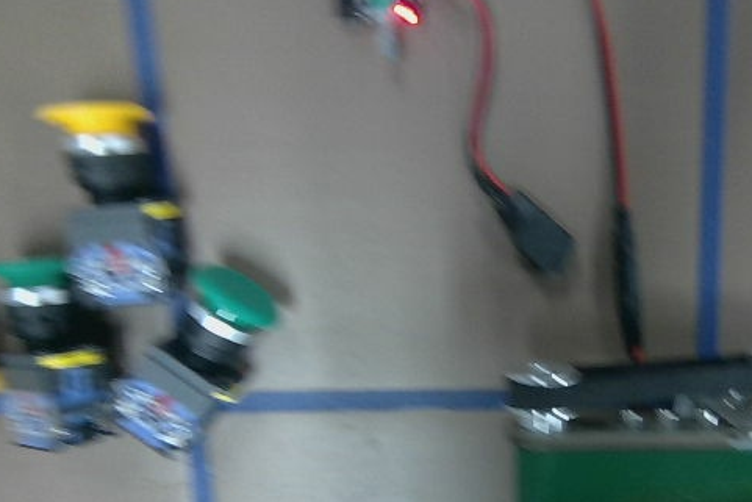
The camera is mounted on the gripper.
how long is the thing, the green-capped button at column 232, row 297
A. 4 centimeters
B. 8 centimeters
A.
